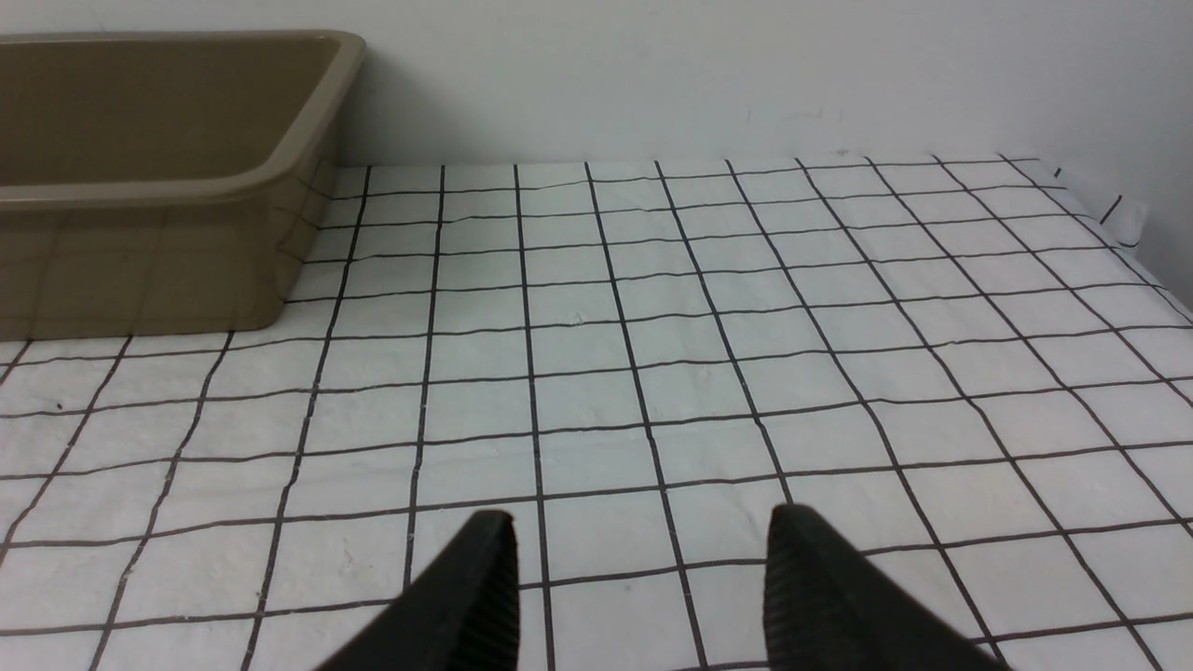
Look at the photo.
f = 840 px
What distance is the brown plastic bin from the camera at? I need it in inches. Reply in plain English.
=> Approximately 13.6 inches.
